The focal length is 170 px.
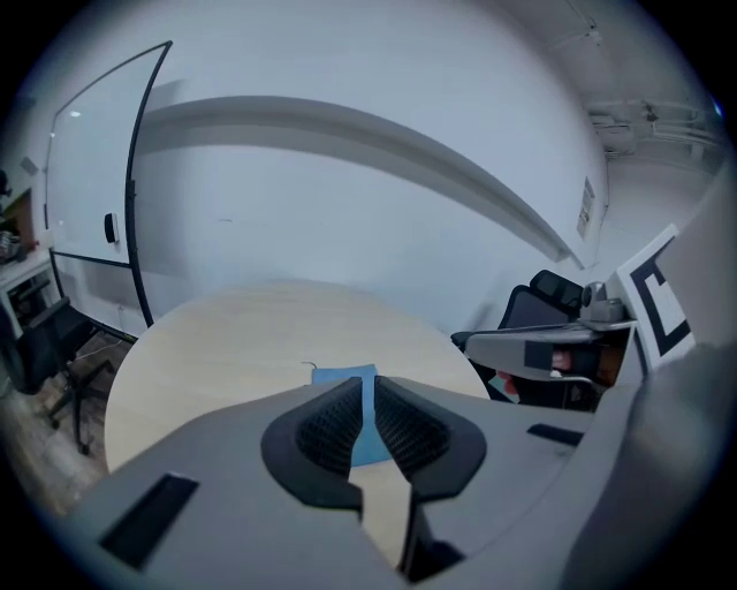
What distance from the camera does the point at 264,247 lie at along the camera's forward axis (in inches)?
29.25

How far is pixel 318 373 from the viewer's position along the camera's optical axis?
0.38m

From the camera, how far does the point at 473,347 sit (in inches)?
5.00

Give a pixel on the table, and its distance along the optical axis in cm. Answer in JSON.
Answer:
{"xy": [229, 345], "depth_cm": 37.4}

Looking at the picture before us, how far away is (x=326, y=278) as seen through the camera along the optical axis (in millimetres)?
881

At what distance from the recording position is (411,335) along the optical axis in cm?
62.5

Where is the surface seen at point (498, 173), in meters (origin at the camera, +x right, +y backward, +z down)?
(0.665, -0.668, -0.620)

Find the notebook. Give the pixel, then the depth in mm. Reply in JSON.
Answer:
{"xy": [336, 373], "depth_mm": 385}

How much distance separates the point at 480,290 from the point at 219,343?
1.49 meters

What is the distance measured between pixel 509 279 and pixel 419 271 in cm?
90.5

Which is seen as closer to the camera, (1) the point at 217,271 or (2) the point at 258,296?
(2) the point at 258,296

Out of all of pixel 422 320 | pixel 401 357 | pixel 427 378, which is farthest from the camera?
pixel 422 320

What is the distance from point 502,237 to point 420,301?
2.494 feet

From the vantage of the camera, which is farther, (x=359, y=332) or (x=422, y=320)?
(x=422, y=320)

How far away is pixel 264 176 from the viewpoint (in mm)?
611

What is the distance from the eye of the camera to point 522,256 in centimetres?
115.2

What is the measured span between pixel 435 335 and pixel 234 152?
1.18 m

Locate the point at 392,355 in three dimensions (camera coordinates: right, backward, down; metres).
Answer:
(0.070, -0.505, 0.187)

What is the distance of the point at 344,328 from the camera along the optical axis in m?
0.57
